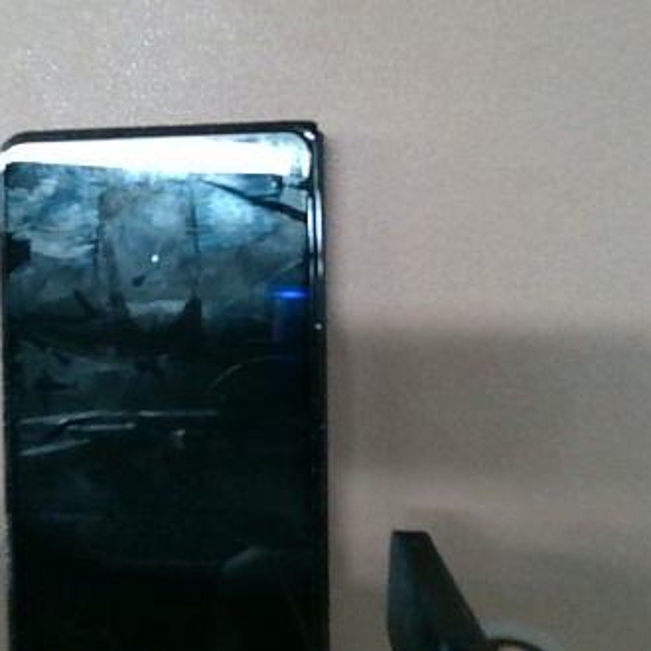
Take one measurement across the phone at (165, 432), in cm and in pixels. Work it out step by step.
True size ≈ 7.2 cm
Endpoints: (4, 435), (325, 431)
Size in the image = √((325 - 4)² + (435 - 431)²) = 321 px
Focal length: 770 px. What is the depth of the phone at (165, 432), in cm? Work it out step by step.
Distance from the camera = focal length · true size / size in the image = 770 · 7.2 / 321 = 17.3 cm
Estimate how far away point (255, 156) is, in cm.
16.4
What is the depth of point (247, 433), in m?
0.17
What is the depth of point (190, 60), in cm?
17.5
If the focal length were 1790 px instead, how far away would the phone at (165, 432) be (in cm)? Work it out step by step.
Distance from the camera = focal length · true size / size in the image = 1790 · 7.2 / 321 = 40.1 cm
